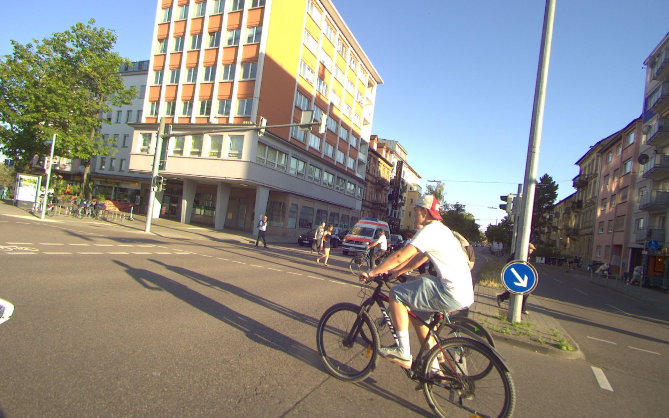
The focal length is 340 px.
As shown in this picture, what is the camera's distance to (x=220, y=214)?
3001cm

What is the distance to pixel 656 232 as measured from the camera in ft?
87.8

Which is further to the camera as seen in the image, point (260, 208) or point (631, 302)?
point (260, 208)

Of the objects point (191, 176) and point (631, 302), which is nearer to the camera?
point (631, 302)

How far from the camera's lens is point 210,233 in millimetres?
24182

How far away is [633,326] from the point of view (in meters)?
9.64

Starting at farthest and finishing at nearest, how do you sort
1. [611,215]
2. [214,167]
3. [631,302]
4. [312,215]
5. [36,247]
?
1. [611,215]
2. [312,215]
3. [214,167]
4. [631,302]
5. [36,247]

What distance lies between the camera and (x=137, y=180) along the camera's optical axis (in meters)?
40.7

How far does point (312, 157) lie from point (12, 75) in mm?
26257

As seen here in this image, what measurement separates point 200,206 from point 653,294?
3845 cm

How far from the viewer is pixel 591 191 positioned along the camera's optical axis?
48.5 m

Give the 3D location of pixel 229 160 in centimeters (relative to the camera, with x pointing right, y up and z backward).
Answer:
(-830, 430, -2675)

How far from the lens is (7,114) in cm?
3037

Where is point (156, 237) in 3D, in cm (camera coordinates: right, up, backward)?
(-917, -93, -1755)

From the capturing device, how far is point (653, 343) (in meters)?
7.46

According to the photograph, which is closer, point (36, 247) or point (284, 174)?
point (36, 247)

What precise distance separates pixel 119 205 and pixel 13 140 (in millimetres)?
10885

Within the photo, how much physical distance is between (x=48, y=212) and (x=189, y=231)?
7.82 m

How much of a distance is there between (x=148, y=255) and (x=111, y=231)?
31.2ft

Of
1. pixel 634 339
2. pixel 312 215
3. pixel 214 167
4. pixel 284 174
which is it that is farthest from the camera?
pixel 312 215

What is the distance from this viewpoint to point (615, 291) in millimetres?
22024

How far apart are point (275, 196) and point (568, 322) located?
27.4m

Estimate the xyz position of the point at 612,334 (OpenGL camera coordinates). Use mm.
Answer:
(6299, -2559, -7846)
